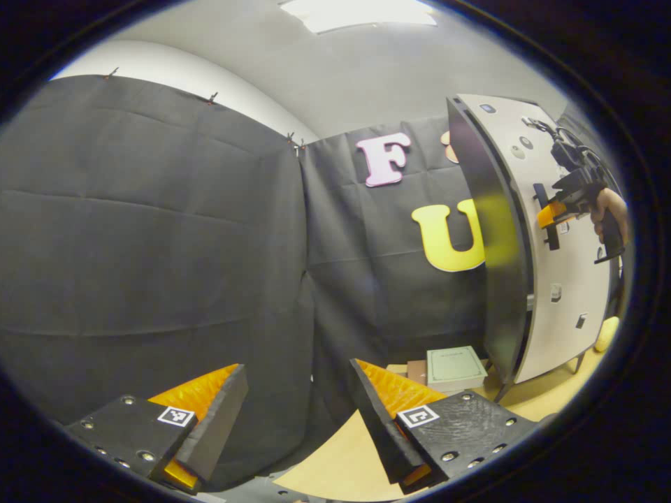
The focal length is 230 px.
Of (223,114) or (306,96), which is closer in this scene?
(223,114)

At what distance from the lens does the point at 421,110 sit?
2084 millimetres

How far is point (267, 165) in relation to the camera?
3.296 ft

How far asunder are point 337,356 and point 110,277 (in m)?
1.003

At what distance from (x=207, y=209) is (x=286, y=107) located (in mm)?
2257

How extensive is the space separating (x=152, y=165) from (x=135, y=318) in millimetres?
529

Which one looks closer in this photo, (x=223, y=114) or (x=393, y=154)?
(x=223, y=114)

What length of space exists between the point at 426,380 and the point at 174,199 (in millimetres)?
1028

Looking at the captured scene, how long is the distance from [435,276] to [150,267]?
1.016 meters

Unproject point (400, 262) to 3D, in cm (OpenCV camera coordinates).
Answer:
(28.7, 5.3, 95.6)

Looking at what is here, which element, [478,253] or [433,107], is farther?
[433,107]

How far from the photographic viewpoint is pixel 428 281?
890mm

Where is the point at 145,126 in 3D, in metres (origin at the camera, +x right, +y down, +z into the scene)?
(-0.617, -0.503, 0.430)

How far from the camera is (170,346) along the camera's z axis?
0.430 metres

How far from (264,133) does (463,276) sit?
128.2cm

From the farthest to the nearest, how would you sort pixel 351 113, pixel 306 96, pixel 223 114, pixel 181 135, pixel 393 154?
pixel 351 113 > pixel 306 96 > pixel 393 154 > pixel 223 114 > pixel 181 135

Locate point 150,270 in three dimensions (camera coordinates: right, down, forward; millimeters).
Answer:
(-482, 58, 438)

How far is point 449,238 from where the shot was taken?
2.857 feet

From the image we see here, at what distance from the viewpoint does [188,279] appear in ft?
1.774

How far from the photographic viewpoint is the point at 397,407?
84 millimetres

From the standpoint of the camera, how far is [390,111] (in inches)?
85.33

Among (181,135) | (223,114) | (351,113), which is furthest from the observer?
(351,113)

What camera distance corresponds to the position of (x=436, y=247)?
2.915 ft
